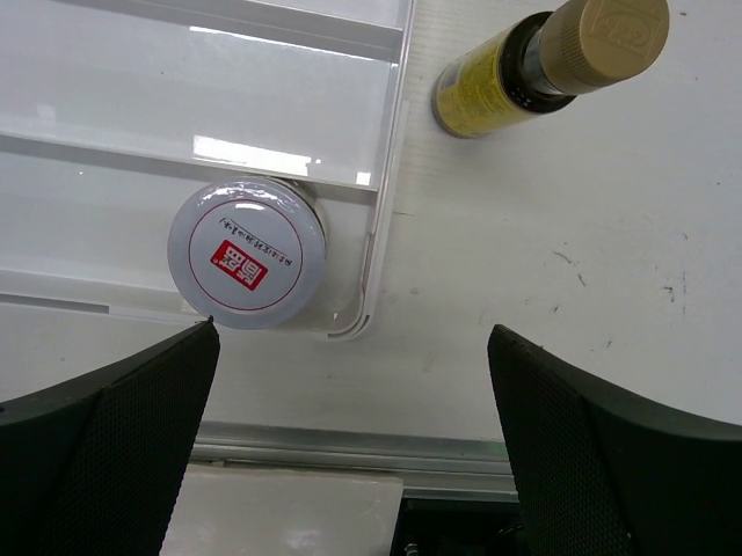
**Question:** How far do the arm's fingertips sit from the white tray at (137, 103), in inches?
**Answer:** About 7.7 in.

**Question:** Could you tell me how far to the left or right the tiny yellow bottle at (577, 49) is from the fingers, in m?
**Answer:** 0.066 m to the right.

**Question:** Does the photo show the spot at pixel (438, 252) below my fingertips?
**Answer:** No.

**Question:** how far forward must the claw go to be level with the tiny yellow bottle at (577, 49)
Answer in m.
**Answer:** About 0.054 m.

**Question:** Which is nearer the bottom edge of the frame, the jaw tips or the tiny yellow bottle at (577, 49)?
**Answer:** The jaw tips.

